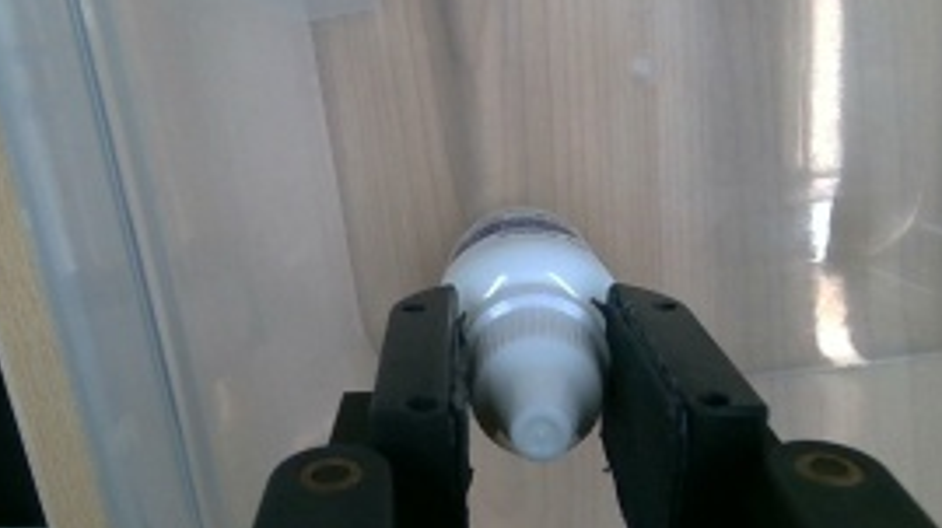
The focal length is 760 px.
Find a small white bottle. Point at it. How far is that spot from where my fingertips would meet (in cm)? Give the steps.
Where the fingertips would meet: pixel (528, 337), depth: about 11.2 cm
Small white bottle: pixel (527, 274), depth: about 10.5 cm
Ahead = object depth - fingertip depth = 10.5 - 11.2 = -0.7 cm
Right of the fingertips: about -0.1 cm
Down from the fingertips: about -0.9 cm
Total distance = sqrt(ahead^2 + right^2 + down^2) = sqrt((-0.7)^2 + (-0.1)^2 + (-0.9)^2) = 1.1 cm
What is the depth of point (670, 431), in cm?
7.3
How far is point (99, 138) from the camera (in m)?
0.167
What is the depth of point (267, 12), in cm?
16.0
